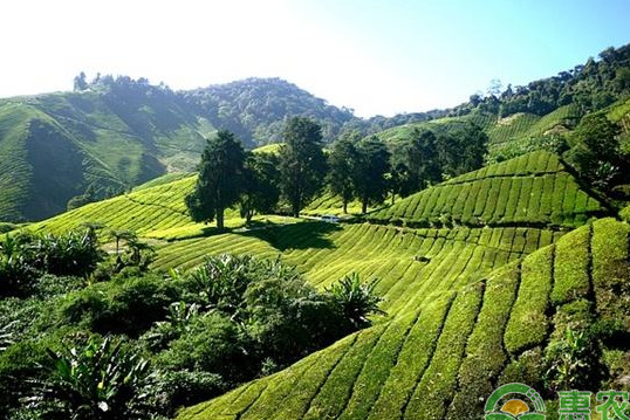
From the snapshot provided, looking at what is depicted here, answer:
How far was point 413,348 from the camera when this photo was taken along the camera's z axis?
17235 millimetres

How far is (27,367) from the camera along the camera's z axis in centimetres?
1914

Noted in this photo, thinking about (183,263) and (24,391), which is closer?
(24,391)

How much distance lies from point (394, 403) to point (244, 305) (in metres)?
14.0

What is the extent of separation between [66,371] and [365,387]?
10.0 metres

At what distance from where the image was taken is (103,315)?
25691mm

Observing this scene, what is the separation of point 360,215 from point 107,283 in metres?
48.7

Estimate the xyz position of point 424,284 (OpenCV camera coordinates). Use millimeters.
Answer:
(9994, 6844, 43116)

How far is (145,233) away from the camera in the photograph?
262 ft

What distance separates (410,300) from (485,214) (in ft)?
77.4

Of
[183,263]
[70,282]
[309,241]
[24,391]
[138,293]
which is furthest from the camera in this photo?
[309,241]

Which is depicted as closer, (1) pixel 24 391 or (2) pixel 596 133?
(1) pixel 24 391

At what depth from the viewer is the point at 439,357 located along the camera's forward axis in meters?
16.2

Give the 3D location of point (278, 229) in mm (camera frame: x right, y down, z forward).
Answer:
(-5252, 2863, 68284)

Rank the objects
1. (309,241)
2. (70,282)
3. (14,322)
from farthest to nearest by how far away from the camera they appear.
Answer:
(309,241) > (70,282) > (14,322)

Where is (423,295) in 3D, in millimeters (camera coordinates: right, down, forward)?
(9183, 7250, 40040)

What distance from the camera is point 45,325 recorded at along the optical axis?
25.4 m

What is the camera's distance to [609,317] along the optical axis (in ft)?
49.1

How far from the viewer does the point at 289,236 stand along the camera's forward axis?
65.3m

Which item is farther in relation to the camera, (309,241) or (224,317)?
(309,241)

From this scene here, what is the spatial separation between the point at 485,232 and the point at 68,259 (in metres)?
42.8

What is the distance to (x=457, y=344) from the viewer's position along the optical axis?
16.4m

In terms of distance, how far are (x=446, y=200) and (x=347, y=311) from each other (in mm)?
41798
